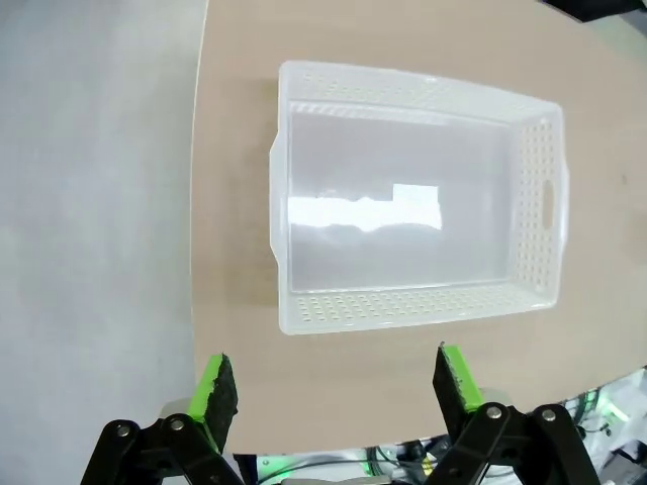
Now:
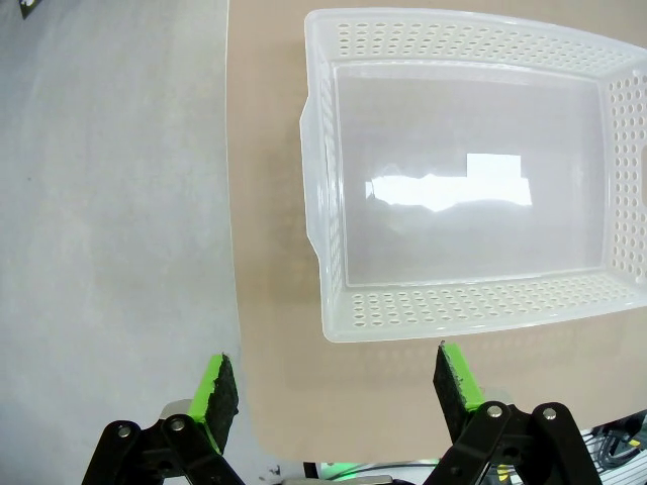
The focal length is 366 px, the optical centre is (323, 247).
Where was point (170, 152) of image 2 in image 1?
[101, 162]
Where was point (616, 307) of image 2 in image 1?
[518, 309]
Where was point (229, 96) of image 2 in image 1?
[198, 120]
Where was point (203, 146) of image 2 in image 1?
[134, 158]
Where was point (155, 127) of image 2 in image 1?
[88, 136]
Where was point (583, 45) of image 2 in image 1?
[500, 100]
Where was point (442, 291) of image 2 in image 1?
[370, 296]
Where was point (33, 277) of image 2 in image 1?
out of view
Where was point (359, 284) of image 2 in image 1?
[301, 290]
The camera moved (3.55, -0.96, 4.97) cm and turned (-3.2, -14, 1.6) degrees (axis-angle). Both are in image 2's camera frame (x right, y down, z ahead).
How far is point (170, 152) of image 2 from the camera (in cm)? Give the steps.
Same point in image 1: (101, 162)
Lens distortion: too large to triangulate
Depth by eye ≈ 113.1 cm
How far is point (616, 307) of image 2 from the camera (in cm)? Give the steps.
Same point in image 1: (518, 309)
Lens distortion: too large to triangulate
Depth by eye ≈ 22.1 cm
